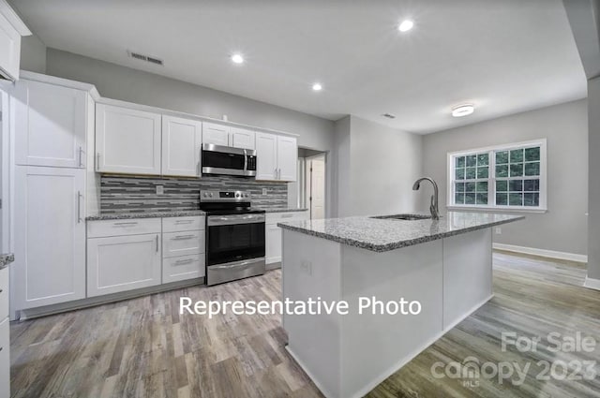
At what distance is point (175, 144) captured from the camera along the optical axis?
9.36 feet

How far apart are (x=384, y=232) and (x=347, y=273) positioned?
307mm

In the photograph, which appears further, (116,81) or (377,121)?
(377,121)

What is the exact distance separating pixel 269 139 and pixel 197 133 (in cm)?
105

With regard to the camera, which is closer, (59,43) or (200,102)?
(59,43)

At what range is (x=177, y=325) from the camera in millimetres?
1946

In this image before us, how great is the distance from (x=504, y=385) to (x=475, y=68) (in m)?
3.16

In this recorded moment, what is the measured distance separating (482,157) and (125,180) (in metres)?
6.37

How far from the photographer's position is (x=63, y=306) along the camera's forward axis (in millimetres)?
2166

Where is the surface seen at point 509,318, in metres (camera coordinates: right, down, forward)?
(1.83, 1.05, 2.04)

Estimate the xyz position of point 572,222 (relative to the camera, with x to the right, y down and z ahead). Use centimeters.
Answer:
(444, 38, 379)

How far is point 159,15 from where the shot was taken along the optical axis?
200 centimetres

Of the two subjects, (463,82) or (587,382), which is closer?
(587,382)

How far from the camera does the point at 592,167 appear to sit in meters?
2.73

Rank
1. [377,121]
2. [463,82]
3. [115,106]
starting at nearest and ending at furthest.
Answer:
[115,106]
[463,82]
[377,121]

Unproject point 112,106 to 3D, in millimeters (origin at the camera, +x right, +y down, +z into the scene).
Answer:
(-2011, -993, 2488)

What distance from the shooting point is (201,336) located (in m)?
1.80

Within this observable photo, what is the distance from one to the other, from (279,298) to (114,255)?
173 cm

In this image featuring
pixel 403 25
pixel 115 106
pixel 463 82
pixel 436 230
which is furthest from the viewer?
pixel 463 82

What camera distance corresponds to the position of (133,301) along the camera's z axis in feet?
7.91

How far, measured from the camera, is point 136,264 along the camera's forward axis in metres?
2.44

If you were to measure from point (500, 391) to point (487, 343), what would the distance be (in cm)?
50

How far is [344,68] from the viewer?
2859 mm
